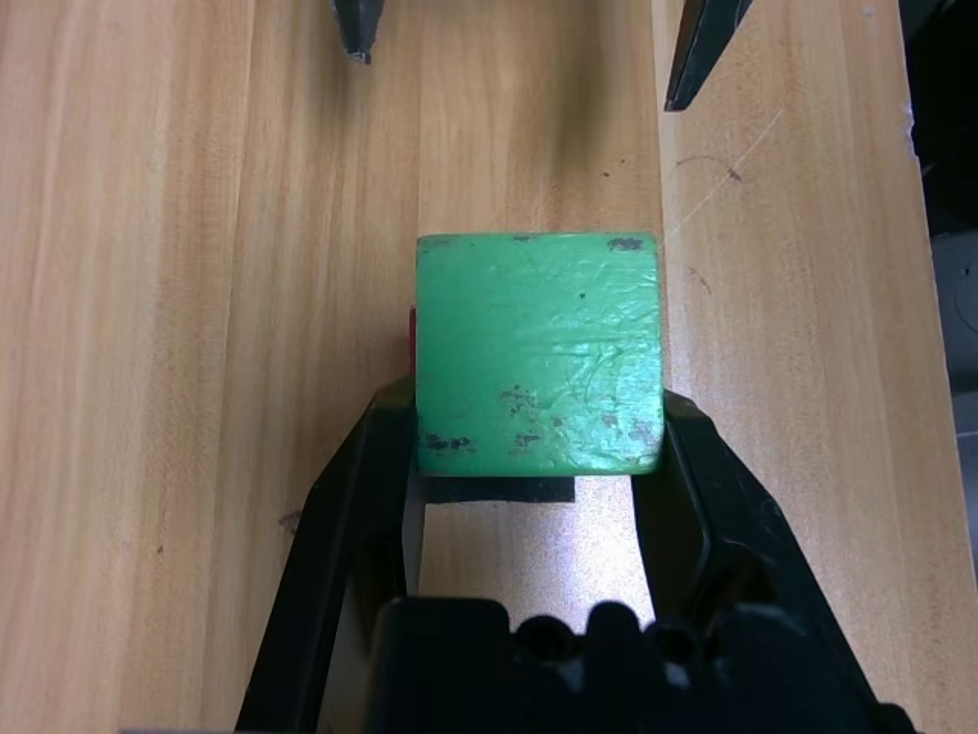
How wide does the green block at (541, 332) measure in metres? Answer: 0.037
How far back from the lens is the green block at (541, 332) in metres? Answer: 0.092
